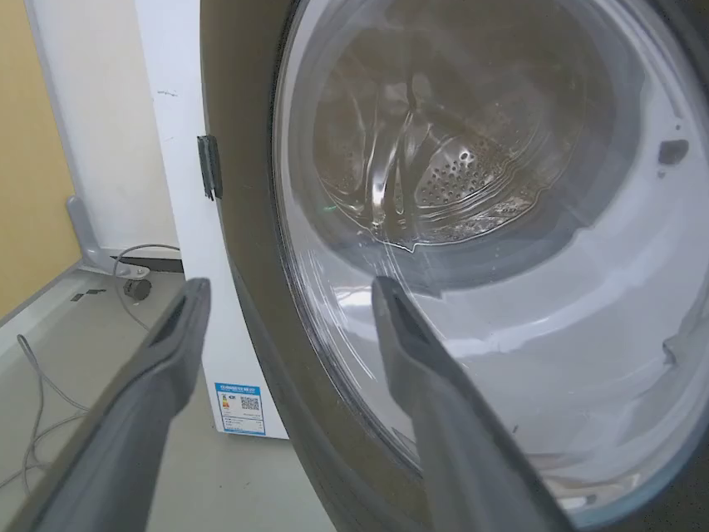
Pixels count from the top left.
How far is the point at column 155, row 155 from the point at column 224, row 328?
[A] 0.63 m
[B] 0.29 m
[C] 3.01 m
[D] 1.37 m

[A] 0.63 m

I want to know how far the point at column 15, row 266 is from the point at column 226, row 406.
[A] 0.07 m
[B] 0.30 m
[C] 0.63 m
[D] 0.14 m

[C] 0.63 m

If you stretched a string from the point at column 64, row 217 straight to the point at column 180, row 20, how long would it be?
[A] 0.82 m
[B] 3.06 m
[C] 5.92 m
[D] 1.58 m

[A] 0.82 m

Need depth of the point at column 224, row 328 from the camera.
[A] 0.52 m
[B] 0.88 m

[A] 0.52 m

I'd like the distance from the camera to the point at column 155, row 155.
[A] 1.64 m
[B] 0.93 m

[B] 0.93 m

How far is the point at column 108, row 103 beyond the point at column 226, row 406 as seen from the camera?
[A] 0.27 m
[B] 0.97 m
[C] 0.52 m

[A] 0.27 m

